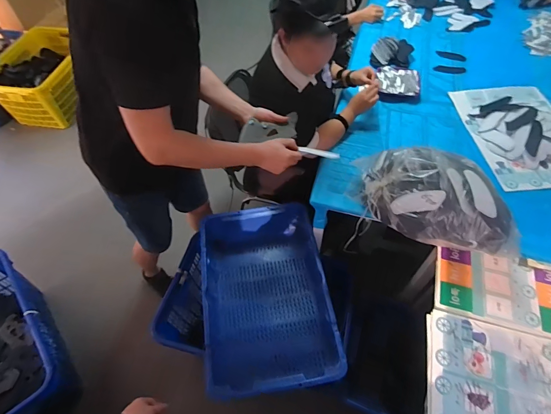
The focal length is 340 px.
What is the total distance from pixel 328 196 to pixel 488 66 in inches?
43.92

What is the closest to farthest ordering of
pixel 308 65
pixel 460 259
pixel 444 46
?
pixel 460 259 → pixel 308 65 → pixel 444 46

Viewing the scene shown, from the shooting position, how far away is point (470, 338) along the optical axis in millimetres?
895

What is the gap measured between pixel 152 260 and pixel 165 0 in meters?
1.07

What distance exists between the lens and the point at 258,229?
146.1 centimetres

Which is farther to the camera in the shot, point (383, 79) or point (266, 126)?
point (383, 79)

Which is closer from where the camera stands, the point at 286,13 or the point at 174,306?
the point at 286,13

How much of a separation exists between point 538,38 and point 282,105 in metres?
1.51

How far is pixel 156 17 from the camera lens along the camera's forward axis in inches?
32.52

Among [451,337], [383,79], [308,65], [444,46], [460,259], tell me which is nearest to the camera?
[451,337]

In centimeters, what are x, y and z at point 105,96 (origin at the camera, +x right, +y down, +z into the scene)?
(-40.6, -26.4, 80.6)

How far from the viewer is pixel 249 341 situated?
50.22 inches

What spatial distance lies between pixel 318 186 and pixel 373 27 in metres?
1.21

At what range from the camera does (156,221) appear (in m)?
1.27

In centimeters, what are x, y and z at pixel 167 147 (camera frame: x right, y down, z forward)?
(-26.2, -14.4, 82.0)

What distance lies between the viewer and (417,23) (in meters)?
1.85

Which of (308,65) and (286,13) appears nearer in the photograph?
(286,13)

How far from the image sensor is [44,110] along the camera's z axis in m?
2.40

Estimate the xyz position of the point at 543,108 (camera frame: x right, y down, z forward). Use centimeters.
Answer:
(113.6, -42.0, 143.2)

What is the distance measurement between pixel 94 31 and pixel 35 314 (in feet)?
4.14

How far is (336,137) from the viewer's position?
1.30m

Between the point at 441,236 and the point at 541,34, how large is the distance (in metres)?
1.62

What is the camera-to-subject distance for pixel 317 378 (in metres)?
1.05
